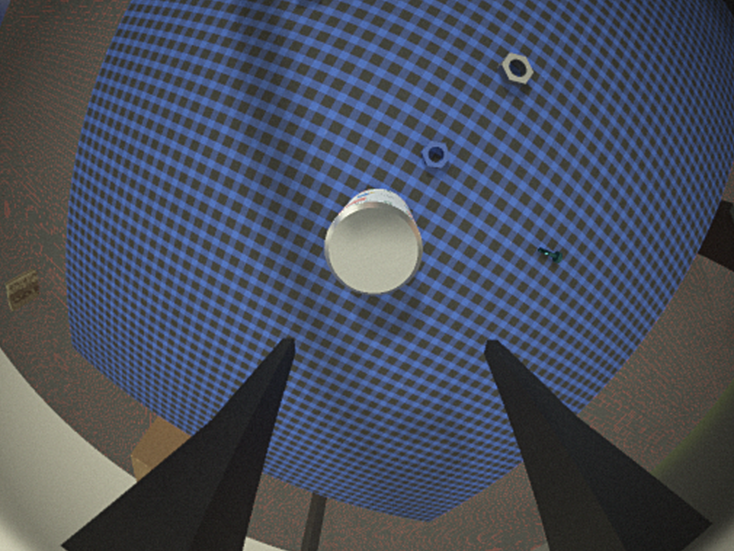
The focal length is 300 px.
Query: the spot at (599, 311) or the can at (374, 243) nearer to camera
A. the can at (374, 243)
B. the spot at (599, 311)
Result: A
Query: Quick one: the nut at (444, 154) or the spot at (493, 415), which is farther out from the camera?
A. the spot at (493, 415)
B. the nut at (444, 154)
Result: A
Query: Estimate the distance that separates the nut at (444, 154) and the spot at (217, 330).
A. 767 mm
B. 370 mm
C. 179 mm
Result: B
Query: Has the bolt at (554, 256) got more than 200 mm of space between it and the camera?
A. No
B. Yes
Result: B
Query: Quick one: depth of the spot at (393, 502)?
A. 543 mm
B. 301 mm
Result: A
Query: Estimate how far from the lens the spot at (352, 239) is.
A. 421 mm
B. 220 mm
Result: B
Query: Checking: how far is the bolt at (554, 256) from the can at (374, 243)?
A. 168 mm
B. 237 mm
Result: B
